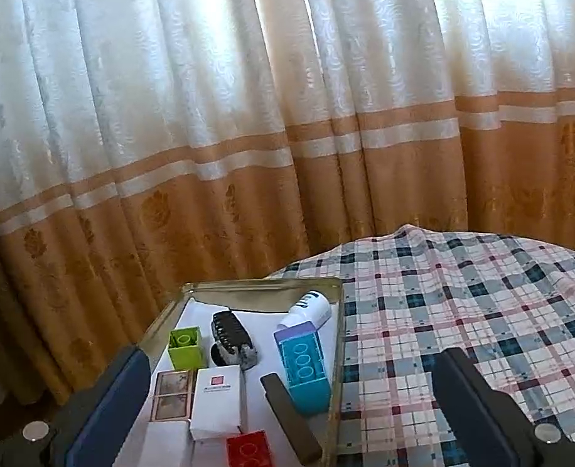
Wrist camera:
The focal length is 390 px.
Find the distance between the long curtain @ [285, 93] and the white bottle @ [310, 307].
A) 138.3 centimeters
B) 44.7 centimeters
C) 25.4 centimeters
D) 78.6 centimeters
B) 44.7 centimeters
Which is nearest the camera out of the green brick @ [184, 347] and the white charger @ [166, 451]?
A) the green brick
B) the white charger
B) the white charger
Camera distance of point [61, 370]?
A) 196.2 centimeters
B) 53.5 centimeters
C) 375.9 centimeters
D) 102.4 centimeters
D) 102.4 centimeters
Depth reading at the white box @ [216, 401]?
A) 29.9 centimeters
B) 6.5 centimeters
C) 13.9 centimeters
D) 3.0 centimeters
A) 29.9 centimeters
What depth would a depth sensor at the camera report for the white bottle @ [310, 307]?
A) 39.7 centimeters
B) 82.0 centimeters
A) 39.7 centimeters
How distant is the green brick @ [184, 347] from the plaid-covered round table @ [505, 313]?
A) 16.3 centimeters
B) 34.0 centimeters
B) 34.0 centimeters
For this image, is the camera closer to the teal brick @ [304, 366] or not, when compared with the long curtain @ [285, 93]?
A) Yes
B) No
A) Yes
